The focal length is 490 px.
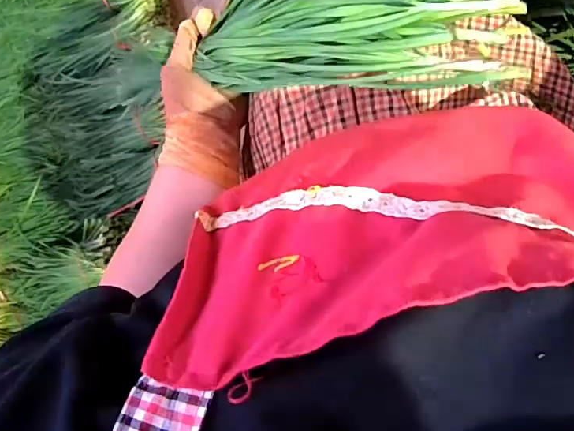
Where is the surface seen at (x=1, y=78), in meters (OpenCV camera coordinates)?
(-0.676, -0.292, 0.970)

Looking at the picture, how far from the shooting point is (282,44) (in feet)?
1.018

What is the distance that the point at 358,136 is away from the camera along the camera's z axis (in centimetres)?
23.6

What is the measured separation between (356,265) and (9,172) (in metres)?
1.102

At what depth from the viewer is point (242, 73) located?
0.346 m

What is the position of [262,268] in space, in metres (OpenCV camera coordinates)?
(-0.009, 0.021, 0.186)

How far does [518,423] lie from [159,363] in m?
0.130

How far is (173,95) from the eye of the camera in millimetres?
383

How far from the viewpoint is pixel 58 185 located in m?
1.005

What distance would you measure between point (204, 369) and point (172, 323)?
0.87 inches

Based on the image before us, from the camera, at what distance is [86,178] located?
94.2cm

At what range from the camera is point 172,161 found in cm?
38.5

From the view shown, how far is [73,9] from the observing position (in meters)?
0.824

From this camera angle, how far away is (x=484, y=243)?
0.154 meters

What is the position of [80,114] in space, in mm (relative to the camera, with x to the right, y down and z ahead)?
(-412, -188, 891)
